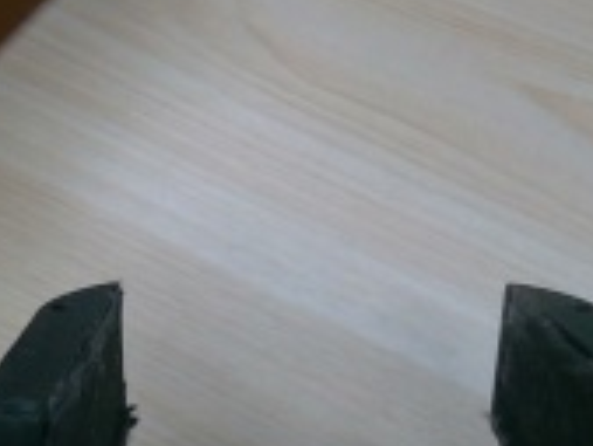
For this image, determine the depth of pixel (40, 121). Approx. 15.3 centimeters.
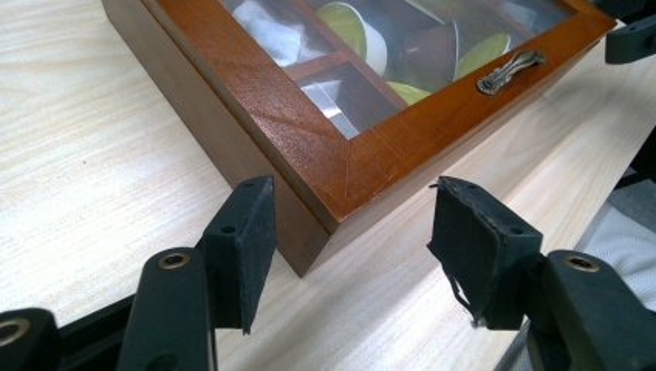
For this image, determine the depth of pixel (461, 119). Approx. 13.6 centimeters.
